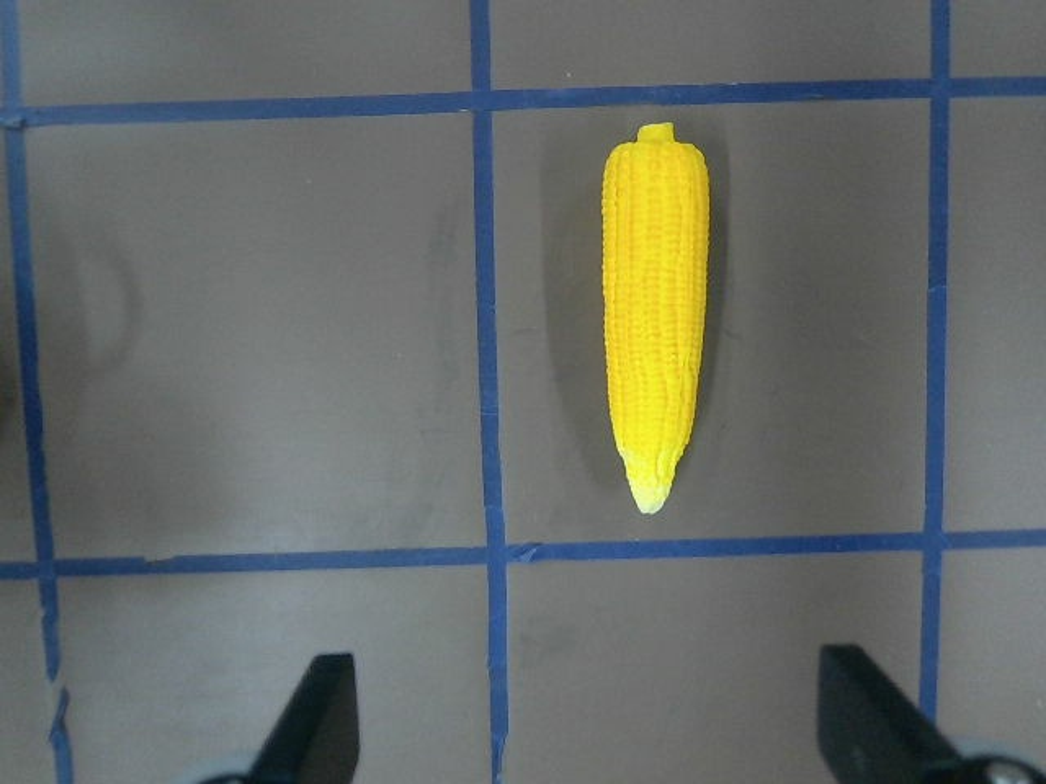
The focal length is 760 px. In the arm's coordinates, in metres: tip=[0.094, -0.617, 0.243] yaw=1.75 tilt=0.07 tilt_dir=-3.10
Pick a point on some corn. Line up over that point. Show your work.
Corn: at (656, 178)
Going straight down, the gripper lands at: (548, 485)
Error right in the image ≈ 0.052 m
Error up in the image ≈ 0.150 m
Image right, in the arm's axes = (cos(yaw), sin(yaw)) = (cos(1.75), sin(1.75)) = (-0.178, 0.984)
Image up, in the arm's axes = (-sin(yaw), cos(yaw)) = (-0.984, -0.178)
Move = error right · image right + error up · image up = 0.052 · (-0.178, 0.984) + 0.150 · (-0.984, -0.178) = (-0.157, 0.024) m
New position = tip + move = (0.094, -0.617) + (-0.157, 0.024) = (-0.063, -0.593) m
Distance to move = √((-0.157)² + 0.024²) = 0.159 m
Lined up to begin with (within 0.02 m)? 0.159 ≥ 0.02, so no
